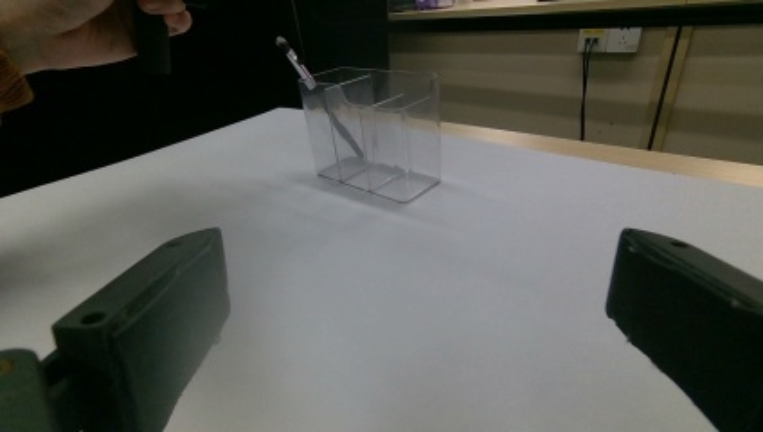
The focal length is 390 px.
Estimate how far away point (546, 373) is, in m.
0.19
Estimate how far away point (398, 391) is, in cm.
18.6
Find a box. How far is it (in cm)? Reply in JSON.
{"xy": [396, 135], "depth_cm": 31.5}
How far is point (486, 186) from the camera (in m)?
0.36
